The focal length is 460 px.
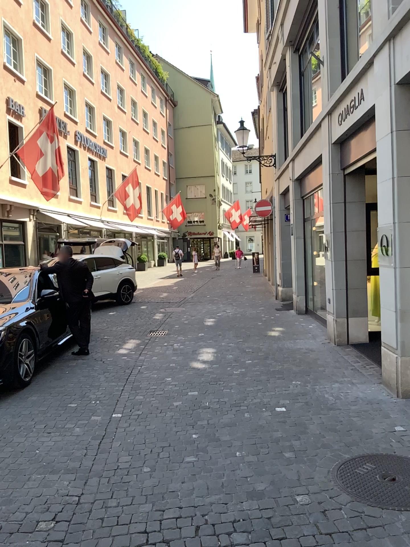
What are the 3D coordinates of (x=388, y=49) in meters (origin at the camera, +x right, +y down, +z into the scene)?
(1.82, -2.22, 4.55)

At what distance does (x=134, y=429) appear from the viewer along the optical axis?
415 centimetres

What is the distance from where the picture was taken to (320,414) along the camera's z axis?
4.22m

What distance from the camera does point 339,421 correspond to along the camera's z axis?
159 inches

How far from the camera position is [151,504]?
291 centimetres

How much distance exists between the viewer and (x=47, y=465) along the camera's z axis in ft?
11.5

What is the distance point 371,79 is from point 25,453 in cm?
502

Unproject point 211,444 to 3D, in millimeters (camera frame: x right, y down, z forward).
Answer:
(45, 1406, 3725)

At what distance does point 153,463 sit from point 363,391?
244cm

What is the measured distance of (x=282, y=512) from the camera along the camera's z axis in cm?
273

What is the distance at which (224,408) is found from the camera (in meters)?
4.54

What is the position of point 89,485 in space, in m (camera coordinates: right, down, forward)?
(-0.81, 1.49, 3.19)

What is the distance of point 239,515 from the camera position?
2736 mm

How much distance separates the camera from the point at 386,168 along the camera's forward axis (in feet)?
15.1
